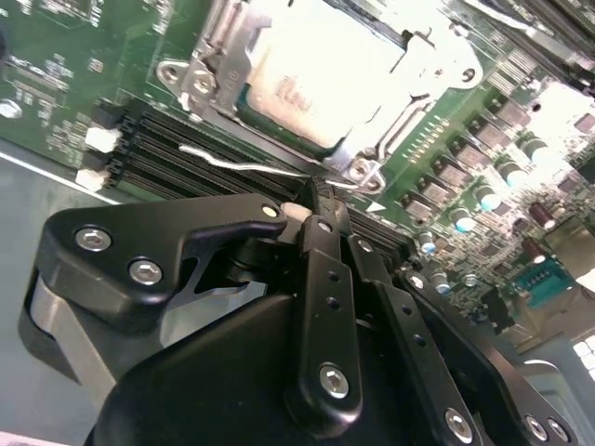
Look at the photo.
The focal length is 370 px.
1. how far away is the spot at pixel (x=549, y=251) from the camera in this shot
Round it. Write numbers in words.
Seven inches
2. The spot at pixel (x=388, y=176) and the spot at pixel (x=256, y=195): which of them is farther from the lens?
The spot at pixel (x=388, y=176)
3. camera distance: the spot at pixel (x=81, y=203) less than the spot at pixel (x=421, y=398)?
No
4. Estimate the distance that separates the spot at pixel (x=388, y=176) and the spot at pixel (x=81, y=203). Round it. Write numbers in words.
Five inches
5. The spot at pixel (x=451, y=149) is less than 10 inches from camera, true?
Yes
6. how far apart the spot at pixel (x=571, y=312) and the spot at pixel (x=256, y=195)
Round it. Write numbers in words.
Seven inches
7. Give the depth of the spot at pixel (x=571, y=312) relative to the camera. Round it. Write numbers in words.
Seven inches
